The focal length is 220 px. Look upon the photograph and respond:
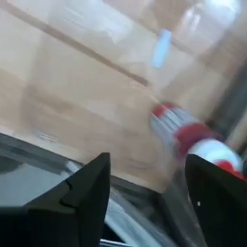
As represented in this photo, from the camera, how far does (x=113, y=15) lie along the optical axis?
7.34 inches

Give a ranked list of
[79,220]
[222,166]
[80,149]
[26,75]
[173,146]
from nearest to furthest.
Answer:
[79,220] < [222,166] < [173,146] < [26,75] < [80,149]

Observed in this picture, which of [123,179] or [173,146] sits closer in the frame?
[173,146]

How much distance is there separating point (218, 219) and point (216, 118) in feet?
0.58

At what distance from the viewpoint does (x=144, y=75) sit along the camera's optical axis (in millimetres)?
207

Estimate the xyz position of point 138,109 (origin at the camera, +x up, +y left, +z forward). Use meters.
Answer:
(0.014, -0.015, 0.217)

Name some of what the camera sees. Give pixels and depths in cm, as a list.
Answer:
- white cap (210,152): 13.3 cm

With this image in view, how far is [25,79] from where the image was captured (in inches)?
7.60

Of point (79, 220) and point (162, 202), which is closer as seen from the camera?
point (79, 220)

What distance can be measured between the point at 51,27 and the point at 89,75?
0.05 m

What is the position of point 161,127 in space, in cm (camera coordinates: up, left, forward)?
(-0.4, -3.3, 19.5)

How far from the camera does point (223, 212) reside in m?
0.07

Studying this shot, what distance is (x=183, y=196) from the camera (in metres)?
0.23

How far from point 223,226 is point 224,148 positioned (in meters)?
0.07

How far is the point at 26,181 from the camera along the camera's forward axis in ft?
0.73

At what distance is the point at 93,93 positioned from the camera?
0.674 feet

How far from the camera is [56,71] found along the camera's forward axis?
19.4 centimetres
